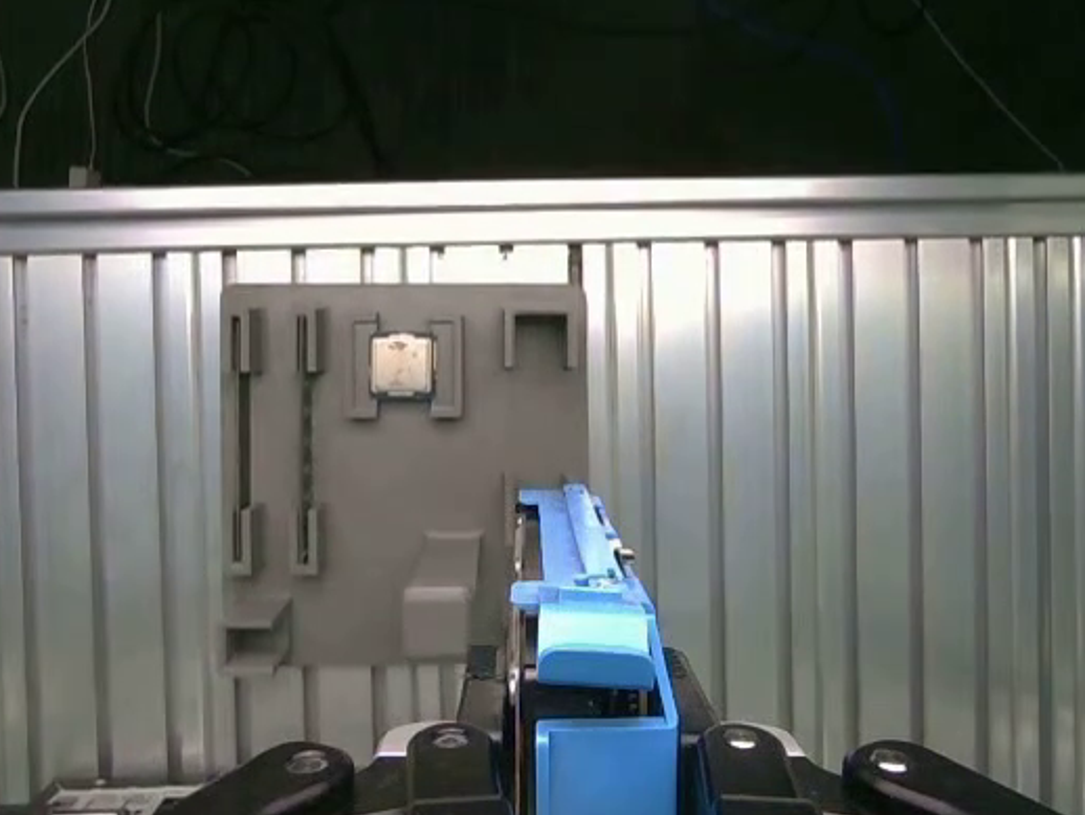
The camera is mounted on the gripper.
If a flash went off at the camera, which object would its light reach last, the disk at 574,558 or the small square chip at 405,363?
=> the small square chip
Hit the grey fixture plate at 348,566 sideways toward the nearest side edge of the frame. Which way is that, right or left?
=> left
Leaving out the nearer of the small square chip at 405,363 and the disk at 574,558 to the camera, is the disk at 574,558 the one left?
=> no
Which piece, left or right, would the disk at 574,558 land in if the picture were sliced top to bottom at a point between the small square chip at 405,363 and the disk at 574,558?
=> right
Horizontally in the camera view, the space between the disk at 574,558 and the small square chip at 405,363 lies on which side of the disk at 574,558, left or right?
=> left
